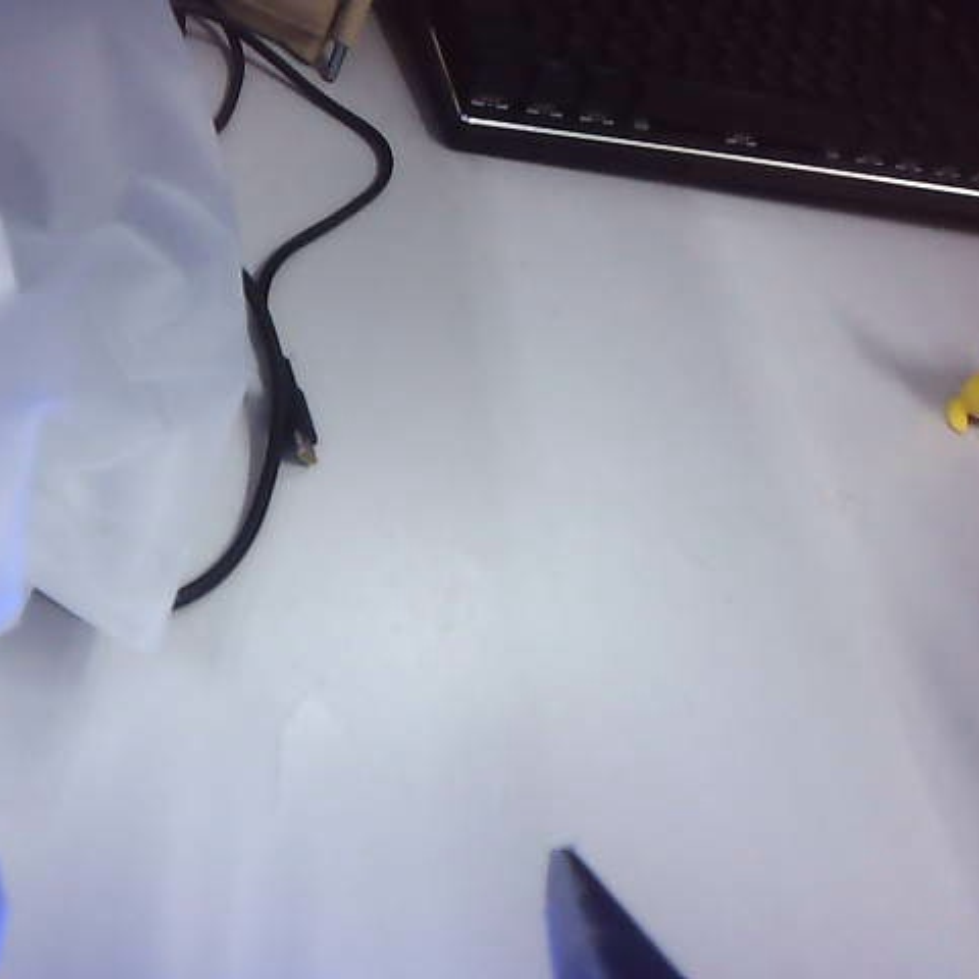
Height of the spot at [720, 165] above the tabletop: 15 mm
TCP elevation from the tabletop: 85 mm
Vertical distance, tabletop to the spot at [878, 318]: 0 mm
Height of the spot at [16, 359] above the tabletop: 36 mm
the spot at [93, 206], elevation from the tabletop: 34 mm
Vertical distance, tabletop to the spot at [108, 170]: 39 mm
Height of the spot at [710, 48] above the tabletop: 41 mm
